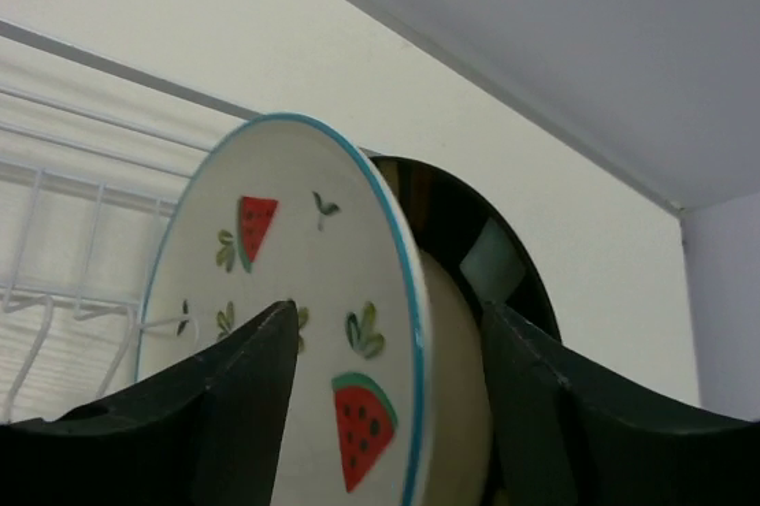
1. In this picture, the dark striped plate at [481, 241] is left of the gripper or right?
Right
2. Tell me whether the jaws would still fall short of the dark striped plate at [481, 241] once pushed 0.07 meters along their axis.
No
